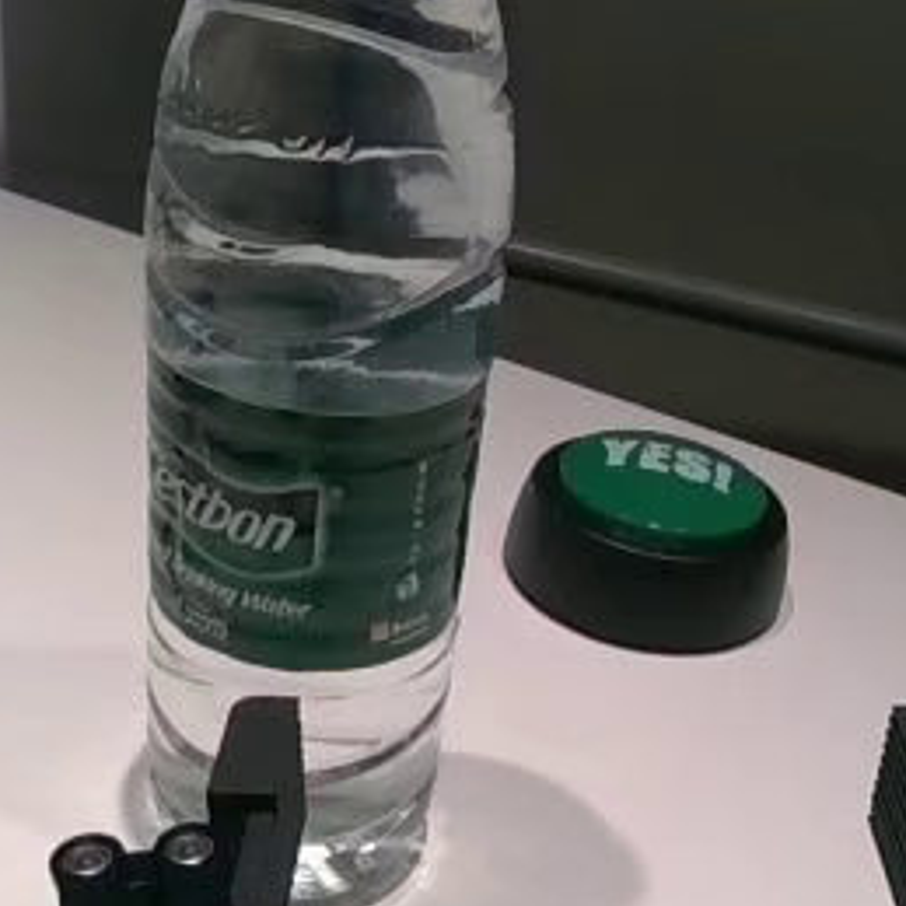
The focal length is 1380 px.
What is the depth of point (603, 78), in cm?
94.7
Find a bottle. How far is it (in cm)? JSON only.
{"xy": [334, 155], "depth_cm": 22.1}
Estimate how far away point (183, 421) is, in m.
0.25
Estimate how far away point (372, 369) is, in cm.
23.9
